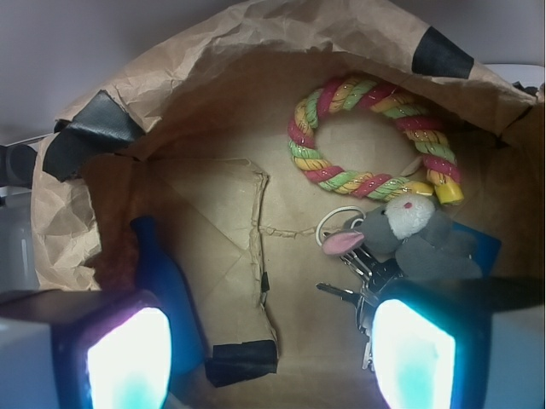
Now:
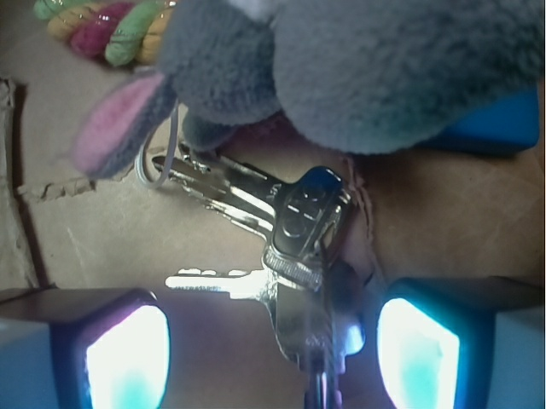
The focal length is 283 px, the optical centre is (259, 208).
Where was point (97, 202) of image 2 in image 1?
[294, 243]
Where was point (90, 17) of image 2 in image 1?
[320, 169]
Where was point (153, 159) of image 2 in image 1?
[324, 233]
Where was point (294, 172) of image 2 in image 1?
[383, 257]
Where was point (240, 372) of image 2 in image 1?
[335, 330]
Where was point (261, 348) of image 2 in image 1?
[347, 323]
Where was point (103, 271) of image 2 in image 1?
[290, 273]
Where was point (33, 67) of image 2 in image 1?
[275, 168]
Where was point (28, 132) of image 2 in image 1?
[267, 200]
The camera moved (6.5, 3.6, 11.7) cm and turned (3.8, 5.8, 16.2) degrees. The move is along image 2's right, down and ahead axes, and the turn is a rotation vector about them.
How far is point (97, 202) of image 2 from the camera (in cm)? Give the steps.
Match in image 1: (294, 243)
Lens distortion: small
With the camera's turn undone = (294, 243) rotated by (-3.8, -5.8, -16.2) degrees = (277, 254)
Shift in x = 277 - 97 = 180 px
Pixels from centre = 277 - 259 = 18 px
Depth = (focal length × move right - pixels from centre × move ahead) / shift = (283 × 6.5 - 18 × 11.7) / 180 = (1839.5 - 210.6) / 180 = 1628.9 / 180 = 9.0 cm
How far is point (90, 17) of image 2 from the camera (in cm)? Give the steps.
Match in image 1: (320, 169)
Lens distortion: too large to triangulate
Estimated depth ≈ 7.8 cm
